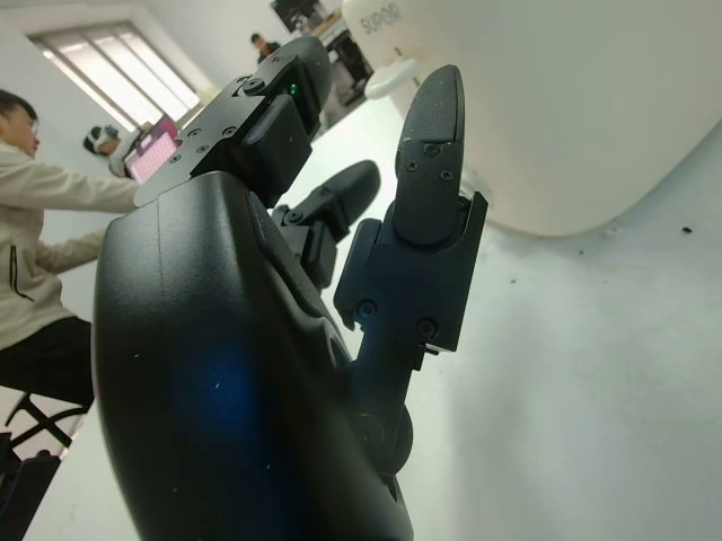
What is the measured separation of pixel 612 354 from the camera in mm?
131

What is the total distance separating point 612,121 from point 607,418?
117mm

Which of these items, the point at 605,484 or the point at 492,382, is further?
the point at 492,382

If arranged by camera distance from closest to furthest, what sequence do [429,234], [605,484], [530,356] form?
[429,234]
[605,484]
[530,356]

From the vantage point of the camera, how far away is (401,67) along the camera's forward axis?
0.473ft

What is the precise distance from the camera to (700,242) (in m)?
0.14

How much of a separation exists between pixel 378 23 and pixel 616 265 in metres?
0.15

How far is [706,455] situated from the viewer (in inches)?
3.80

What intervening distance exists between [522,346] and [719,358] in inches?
2.55

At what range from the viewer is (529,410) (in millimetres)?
137

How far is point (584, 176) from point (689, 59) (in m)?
0.06

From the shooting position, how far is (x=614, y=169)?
5.80 inches

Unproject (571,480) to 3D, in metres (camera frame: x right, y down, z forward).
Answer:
(0.076, 0.076, 0.114)

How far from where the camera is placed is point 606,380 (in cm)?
12.7

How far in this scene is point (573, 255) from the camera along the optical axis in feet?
0.55

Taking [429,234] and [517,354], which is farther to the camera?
[517,354]

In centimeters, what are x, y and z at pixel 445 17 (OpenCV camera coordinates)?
(3.4, -9.0, 12.2)

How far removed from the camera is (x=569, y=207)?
0.522 ft

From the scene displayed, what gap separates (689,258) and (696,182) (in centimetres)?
4.4

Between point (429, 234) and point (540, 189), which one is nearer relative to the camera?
point (429, 234)

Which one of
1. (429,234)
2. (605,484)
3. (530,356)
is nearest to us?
(429,234)

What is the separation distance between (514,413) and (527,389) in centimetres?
1.1

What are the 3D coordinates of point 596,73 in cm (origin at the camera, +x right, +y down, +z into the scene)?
(9.4, -7.3, 12.8)
